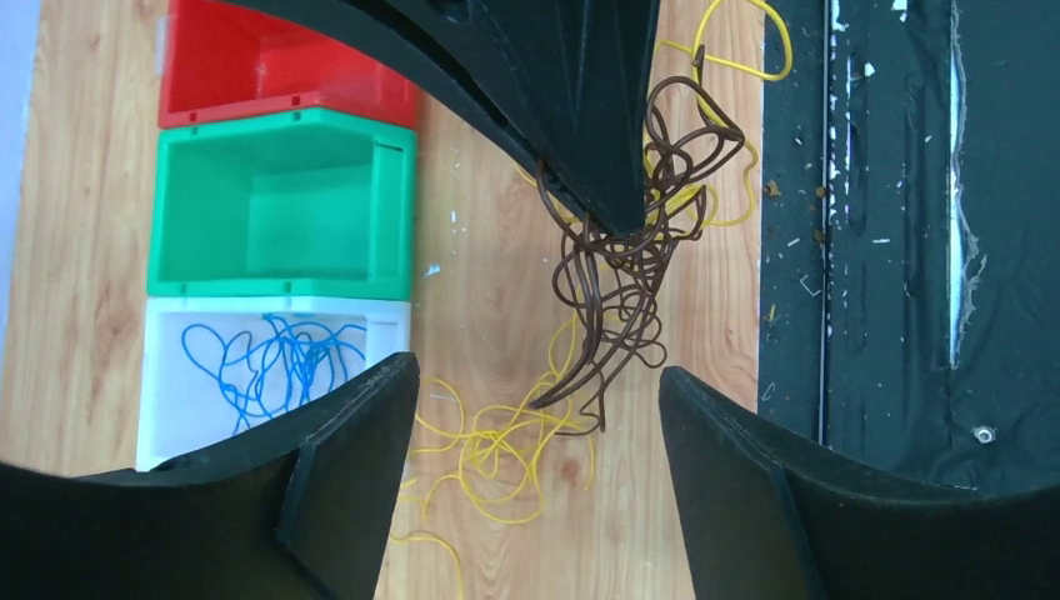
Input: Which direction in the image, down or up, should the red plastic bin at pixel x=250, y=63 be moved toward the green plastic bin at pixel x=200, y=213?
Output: Down.
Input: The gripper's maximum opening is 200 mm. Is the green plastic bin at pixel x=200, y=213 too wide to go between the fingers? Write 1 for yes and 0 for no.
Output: 0
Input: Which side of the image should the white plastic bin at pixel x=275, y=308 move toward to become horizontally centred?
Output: Right.
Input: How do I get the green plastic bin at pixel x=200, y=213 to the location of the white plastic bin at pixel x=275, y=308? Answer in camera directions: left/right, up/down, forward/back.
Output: Right: 90 mm, down: 72 mm, back: 65 mm.
